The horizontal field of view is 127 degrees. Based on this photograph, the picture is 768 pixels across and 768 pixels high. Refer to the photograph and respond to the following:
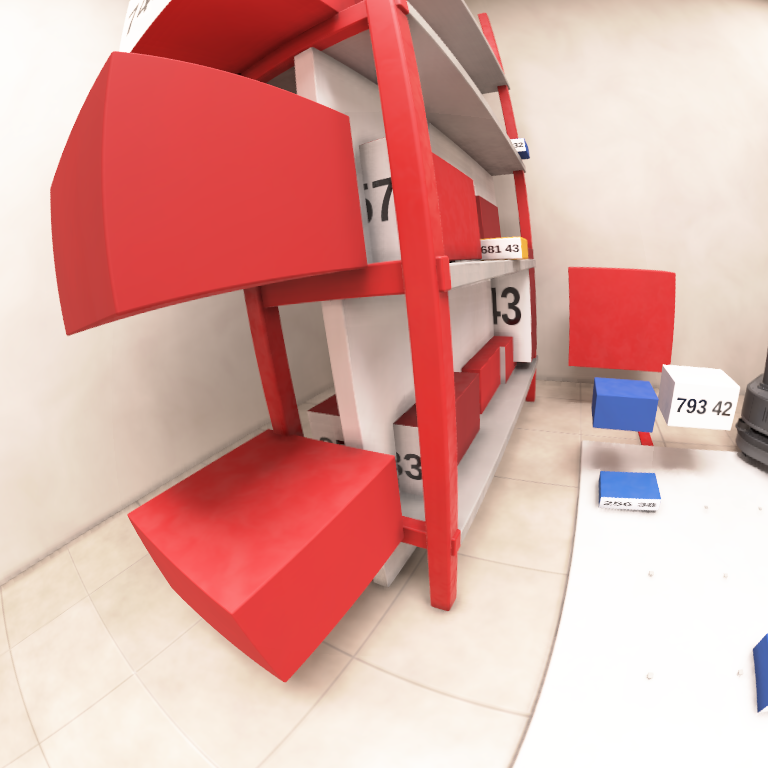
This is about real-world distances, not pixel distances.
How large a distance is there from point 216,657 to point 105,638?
0.331 metres

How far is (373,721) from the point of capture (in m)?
0.386

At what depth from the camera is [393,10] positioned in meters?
0.270

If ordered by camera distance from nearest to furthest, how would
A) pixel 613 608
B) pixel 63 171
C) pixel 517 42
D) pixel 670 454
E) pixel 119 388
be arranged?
pixel 63 171 < pixel 613 608 < pixel 670 454 < pixel 119 388 < pixel 517 42

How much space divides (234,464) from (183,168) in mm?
480

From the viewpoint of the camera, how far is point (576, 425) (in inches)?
49.50

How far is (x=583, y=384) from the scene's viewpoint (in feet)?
5.382

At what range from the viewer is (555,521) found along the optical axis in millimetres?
798

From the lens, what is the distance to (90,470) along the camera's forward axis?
89.5cm

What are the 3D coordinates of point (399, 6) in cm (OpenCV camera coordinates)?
(2.1, -51.6, 27.0)

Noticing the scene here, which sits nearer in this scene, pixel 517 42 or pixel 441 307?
pixel 441 307

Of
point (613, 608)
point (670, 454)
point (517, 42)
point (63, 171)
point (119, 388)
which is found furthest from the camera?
point (517, 42)

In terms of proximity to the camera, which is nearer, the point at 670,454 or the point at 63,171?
the point at 63,171

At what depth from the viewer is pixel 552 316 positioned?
1.636 metres

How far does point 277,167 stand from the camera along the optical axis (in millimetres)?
285

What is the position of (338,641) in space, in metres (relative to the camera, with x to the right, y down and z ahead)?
(-0.091, 0.517, 0.559)

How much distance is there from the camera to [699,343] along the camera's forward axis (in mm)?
1243

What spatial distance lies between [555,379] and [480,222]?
44.43 inches

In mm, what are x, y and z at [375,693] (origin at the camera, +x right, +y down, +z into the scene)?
(-15, 548, 442)

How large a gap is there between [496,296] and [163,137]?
1261 millimetres

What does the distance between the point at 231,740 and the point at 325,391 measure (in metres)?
1.796

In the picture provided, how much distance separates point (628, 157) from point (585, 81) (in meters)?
0.465

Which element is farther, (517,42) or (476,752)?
(517,42)
